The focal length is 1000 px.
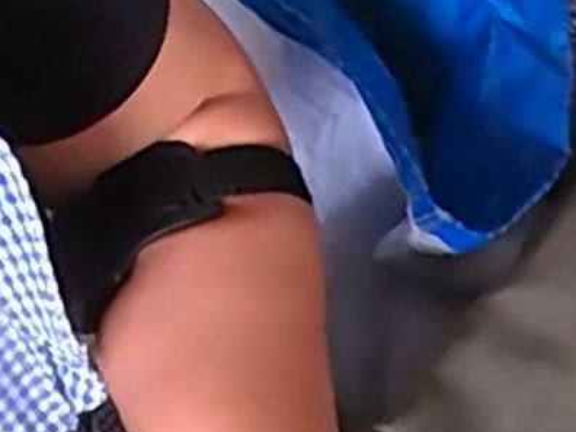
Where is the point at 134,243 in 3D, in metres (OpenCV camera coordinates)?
(-0.051, 0.009, 0.344)

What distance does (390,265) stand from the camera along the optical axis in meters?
0.646

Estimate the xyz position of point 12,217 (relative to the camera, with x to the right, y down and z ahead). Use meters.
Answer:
(-0.066, 0.000, 0.248)

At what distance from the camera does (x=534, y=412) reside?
1.525ft

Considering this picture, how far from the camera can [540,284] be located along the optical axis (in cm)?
51.1

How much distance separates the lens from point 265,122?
37.7 cm

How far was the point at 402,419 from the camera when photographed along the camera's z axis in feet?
1.521

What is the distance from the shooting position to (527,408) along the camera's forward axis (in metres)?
0.466

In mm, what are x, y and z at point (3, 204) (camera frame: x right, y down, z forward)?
(-68, -3, 247)

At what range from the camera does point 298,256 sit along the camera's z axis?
1.129ft

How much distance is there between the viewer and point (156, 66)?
1.108 ft

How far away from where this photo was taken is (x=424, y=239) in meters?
0.550
